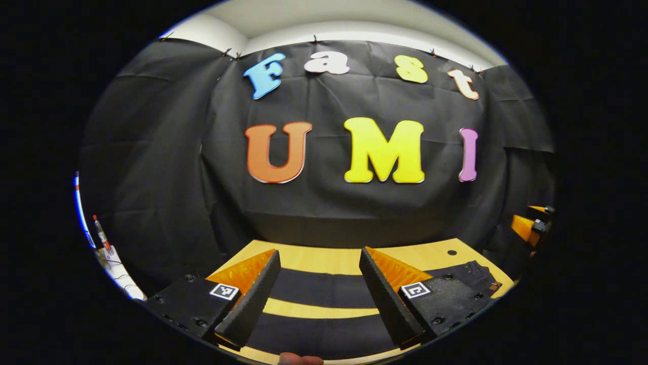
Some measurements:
[request] Quick one: depth of point 332,200?
[reply] 65.7cm.
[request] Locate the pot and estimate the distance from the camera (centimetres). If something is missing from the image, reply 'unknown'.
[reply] unknown
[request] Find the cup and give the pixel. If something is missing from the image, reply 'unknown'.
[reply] unknown
[request] Find the distance between point 309,251 and the camera.
[reply] 66.3cm.
